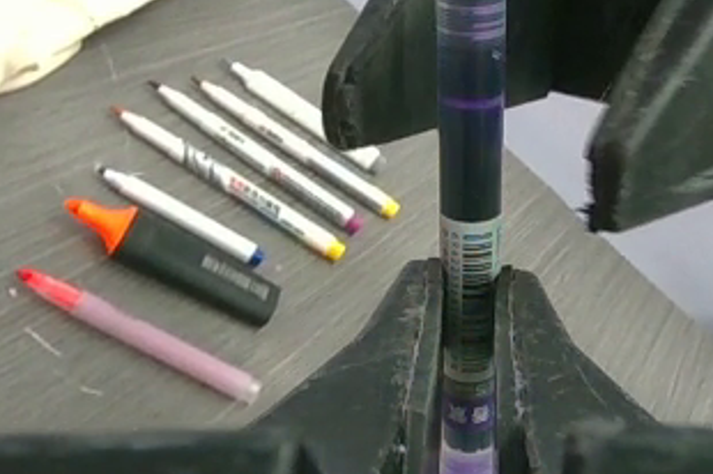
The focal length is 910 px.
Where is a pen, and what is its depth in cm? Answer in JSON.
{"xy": [143, 337], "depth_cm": 35.9}
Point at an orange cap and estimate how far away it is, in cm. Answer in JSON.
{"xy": [109, 222], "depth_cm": 38.3}
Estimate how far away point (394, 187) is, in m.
0.546
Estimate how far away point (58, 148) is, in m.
0.413
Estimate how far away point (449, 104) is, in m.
0.129
